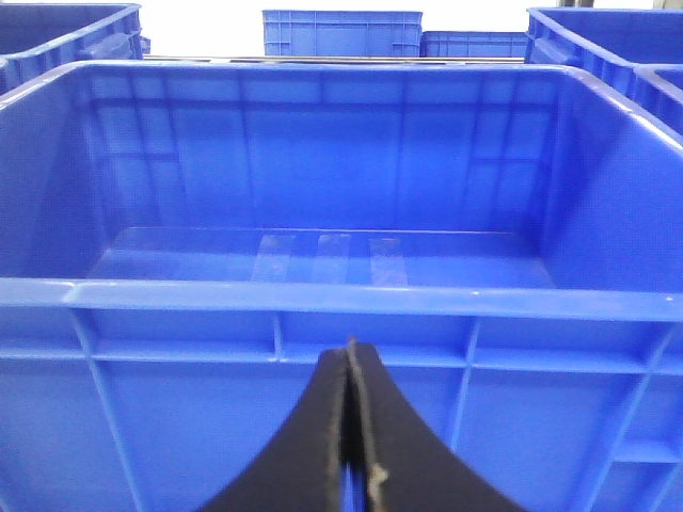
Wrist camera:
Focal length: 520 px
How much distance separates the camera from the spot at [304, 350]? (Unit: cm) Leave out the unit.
18.8

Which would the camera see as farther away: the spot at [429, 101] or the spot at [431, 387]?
spot at [429, 101]

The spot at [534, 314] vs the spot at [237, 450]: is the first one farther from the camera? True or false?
false

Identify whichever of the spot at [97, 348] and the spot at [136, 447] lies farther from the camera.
spot at [136, 447]

